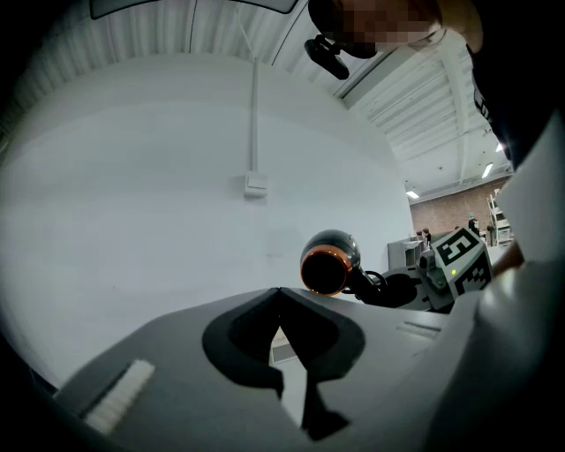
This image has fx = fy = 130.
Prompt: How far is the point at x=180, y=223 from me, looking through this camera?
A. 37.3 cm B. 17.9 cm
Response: A. 37.3 cm

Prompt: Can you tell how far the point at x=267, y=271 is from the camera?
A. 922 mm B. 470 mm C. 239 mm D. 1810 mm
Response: B. 470 mm

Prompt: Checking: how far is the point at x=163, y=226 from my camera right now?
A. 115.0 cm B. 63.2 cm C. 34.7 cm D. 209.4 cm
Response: C. 34.7 cm

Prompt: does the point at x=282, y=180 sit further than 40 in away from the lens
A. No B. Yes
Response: A. No

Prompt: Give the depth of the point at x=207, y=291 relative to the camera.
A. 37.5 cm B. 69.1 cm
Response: A. 37.5 cm

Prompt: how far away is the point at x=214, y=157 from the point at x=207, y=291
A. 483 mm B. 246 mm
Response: A. 483 mm

